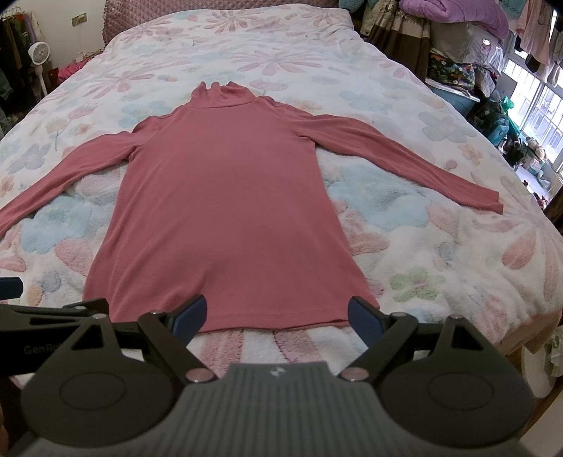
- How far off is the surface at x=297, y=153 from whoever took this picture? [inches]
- 17.4 in, roughly.
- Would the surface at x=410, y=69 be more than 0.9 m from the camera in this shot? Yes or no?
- yes
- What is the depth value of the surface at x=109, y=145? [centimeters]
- The surface at x=109, y=145 sits about 43.7 cm away.
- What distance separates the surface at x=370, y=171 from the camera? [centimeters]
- About 43.6 cm from the camera.
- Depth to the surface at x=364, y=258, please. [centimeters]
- 32.3 cm, roughly.
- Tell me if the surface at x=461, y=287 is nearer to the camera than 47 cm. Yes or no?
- yes
